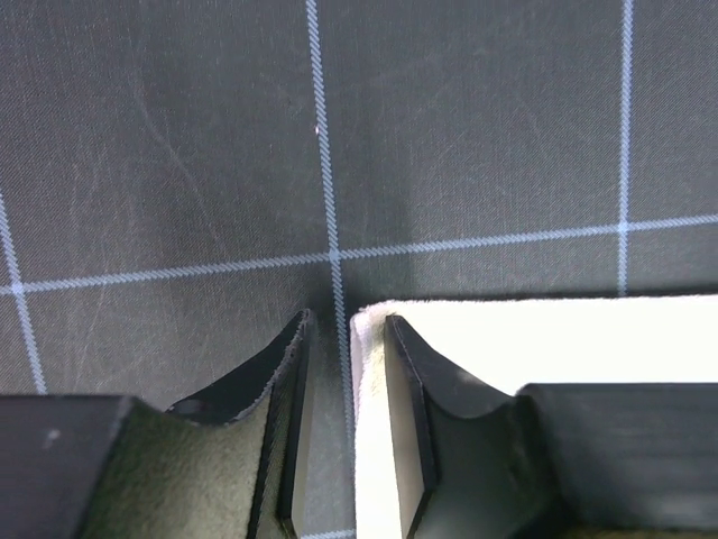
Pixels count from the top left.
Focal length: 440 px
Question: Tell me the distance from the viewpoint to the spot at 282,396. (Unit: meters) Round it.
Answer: Around 0.08 m

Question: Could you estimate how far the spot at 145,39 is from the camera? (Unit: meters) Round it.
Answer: Around 0.13 m

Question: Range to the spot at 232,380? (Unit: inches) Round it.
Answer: Around 4 in

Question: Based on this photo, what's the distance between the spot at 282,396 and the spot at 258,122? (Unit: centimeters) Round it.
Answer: Around 9 cm

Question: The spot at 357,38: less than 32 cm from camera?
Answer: Yes

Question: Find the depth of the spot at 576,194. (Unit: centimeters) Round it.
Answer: Around 15 cm

